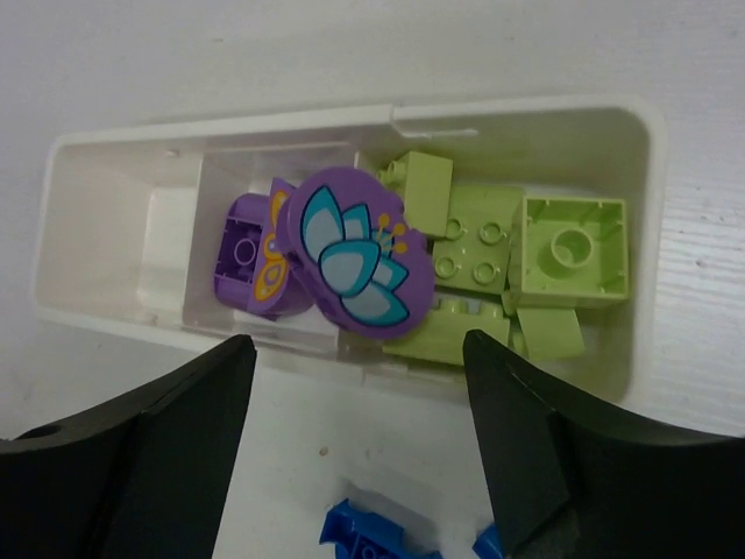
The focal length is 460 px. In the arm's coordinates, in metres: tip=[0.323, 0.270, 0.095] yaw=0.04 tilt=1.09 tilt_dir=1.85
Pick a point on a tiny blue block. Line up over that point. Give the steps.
Tiny blue block: pixel (361, 535)
Going straight down, the gripper lands at: (375, 343)
Gap right in the image ≈ -0.028 m
Gap up in the image ≈ -0.081 m
Image right, in the arm's axes = (cos(yaw), sin(yaw)) = (cos(0.04), sin(0.04)) = (0.999, 0.040)
Image up, in the arm's axes = (-sin(yaw), cos(yaw)) = (-0.040, 0.999)
Move = gap right × image right + gap up × image up = -0.028 × (0.999, 0.040) + (-0.081) × (-0.040, 0.999) = (-0.025, -0.082) m
New position = tip + move = (0.323, 0.270) + (-0.025, -0.082) = (0.298, 0.188) m
Length of the move = √((-0.025)² + (-0.082)²) = 0.086 m
Already lined up (within 0.02 m)? 0.086 ≥ 0.02, so no
